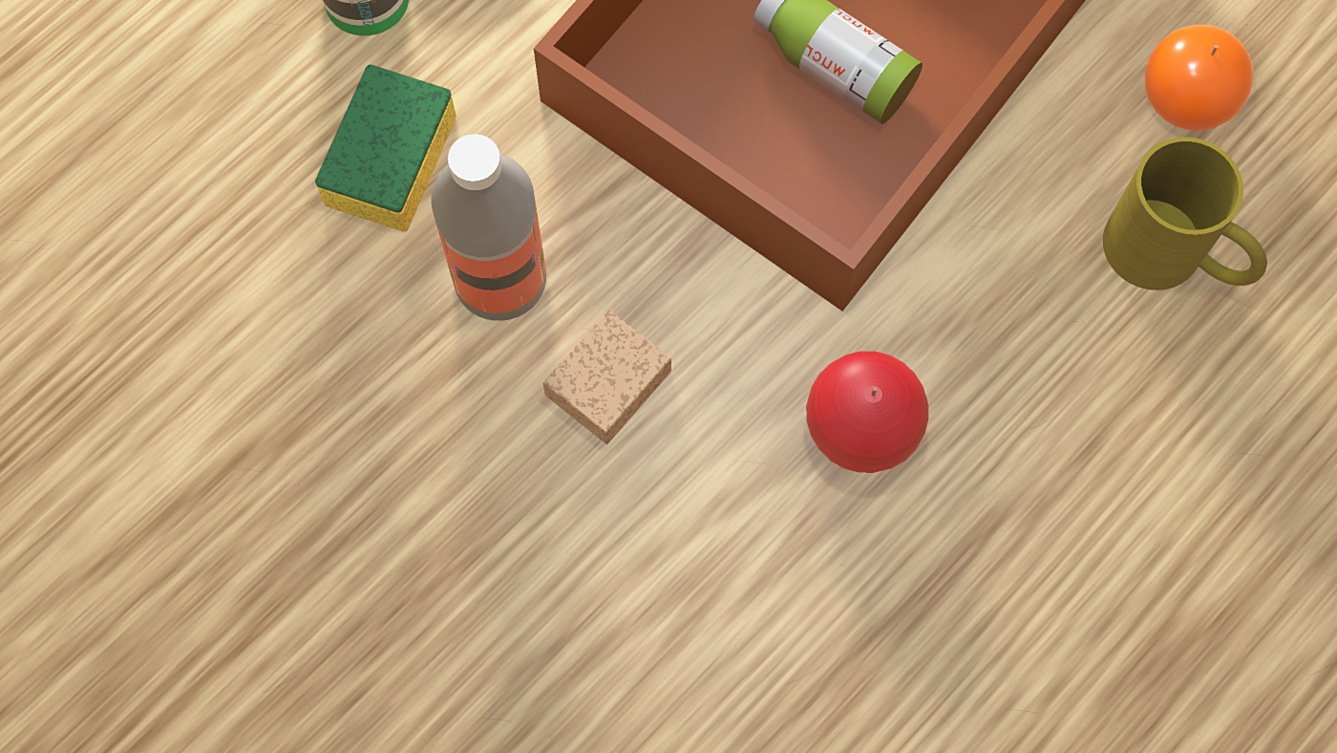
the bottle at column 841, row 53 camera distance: 1.25 m
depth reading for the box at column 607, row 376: 1.20 m
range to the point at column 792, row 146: 1.28 m
